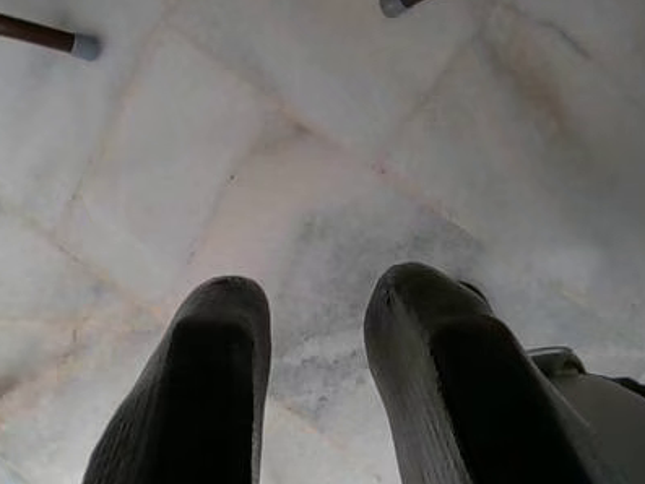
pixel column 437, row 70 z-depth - 68.2 centimeters
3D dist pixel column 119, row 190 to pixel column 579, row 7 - 49.9 centimeters
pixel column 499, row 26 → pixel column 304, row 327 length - 35.4 centimeters
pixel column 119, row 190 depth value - 71.8 centimeters
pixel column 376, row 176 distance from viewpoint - 68.4 centimeters
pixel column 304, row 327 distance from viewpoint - 68.8 centimeters
